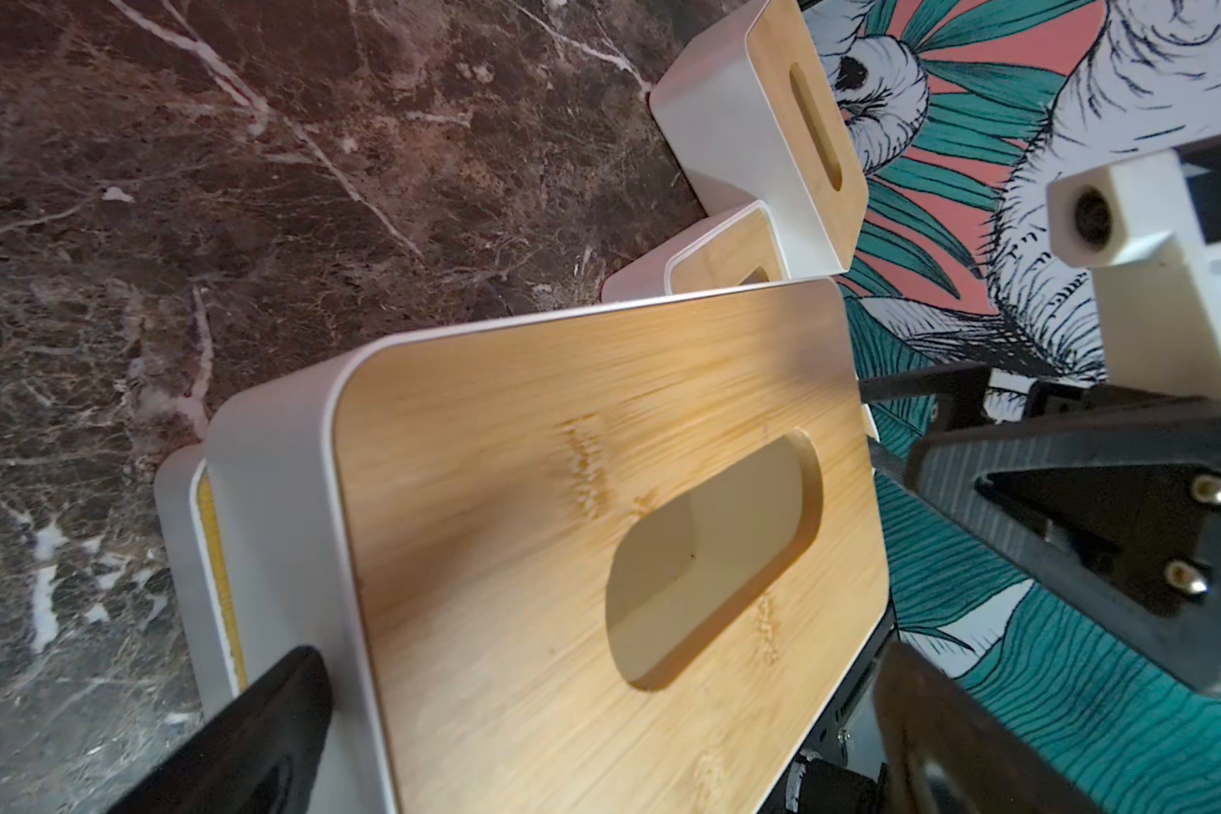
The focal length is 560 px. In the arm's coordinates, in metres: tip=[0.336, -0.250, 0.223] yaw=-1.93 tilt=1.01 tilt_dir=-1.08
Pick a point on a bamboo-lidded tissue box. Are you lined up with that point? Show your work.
Bamboo-lidded tissue box: pixel (552, 518)
Where the gripper would land if it went straight down: (547, 658)
Gap right in the picture ~ 0.001 m
Gap up in the picture ~ 0.024 m
Picture right, in the arm's axes = (cos(yaw), sin(yaw)) = (cos(-1.93), sin(-1.93)) = (-0.352, -0.936)
Picture up, in the arm's axes = (-sin(yaw), cos(yaw)) = (0.936, -0.352)
Move = gap right * picture right + gap up * picture up = 0.001 * (-0.352, -0.936) + 0.024 * (0.936, -0.352) = (0.022, -0.009) m
New position = tip + move = (0.336, -0.250) + (0.022, -0.009) = (0.358, -0.259) m
Distance to move = sqrt(0.022**2 + (-0.009)**2) = 0.024 m
Lined up (within 0.02 m)? 0.024 >= 0.02, so no
